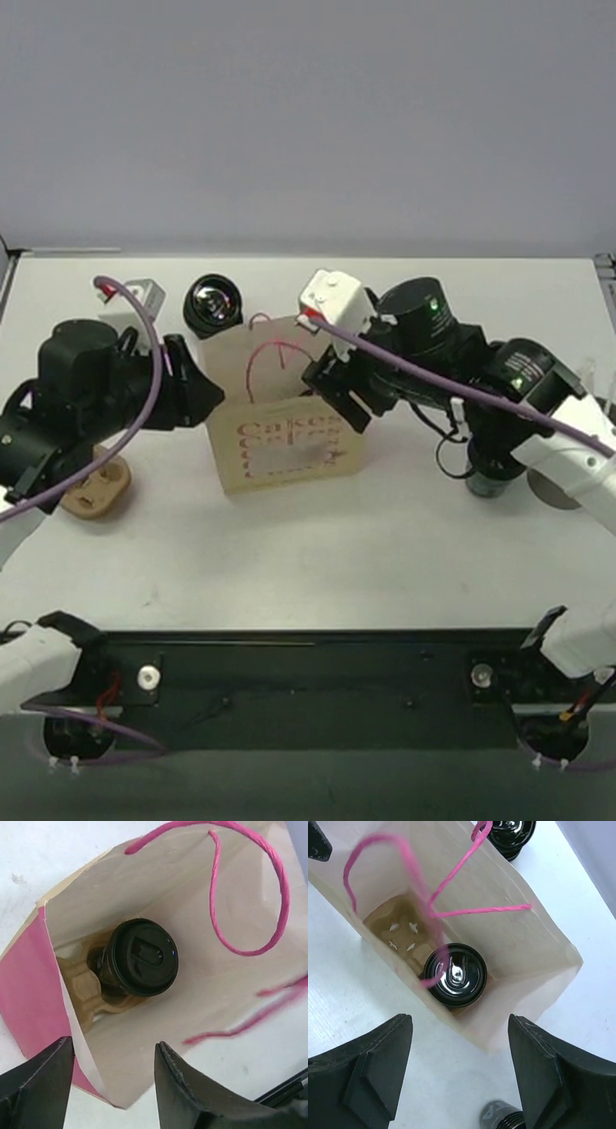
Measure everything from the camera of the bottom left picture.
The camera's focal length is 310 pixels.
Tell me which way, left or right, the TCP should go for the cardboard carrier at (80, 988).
Pretty sure it's left.
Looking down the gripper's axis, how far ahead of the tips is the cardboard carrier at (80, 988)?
17.1 cm or so.
